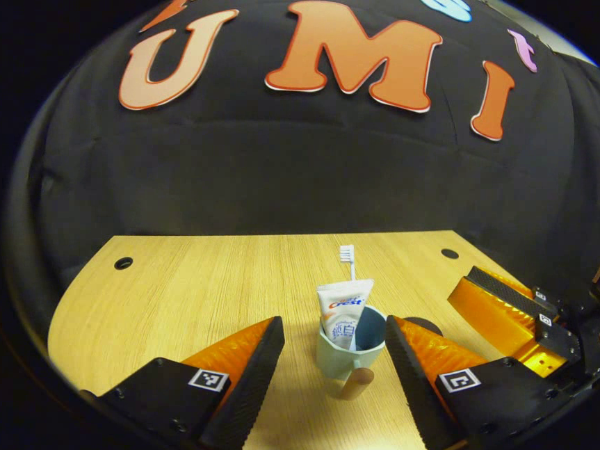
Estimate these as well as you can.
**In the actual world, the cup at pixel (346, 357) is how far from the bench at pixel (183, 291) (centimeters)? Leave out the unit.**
30.0

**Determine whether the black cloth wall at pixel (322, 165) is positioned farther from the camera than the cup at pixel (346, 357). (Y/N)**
Y

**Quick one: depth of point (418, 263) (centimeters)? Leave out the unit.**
44.1

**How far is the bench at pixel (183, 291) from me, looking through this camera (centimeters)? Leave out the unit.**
33.7

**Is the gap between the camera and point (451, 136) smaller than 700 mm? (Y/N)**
Y

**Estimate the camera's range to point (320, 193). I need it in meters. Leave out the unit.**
0.458

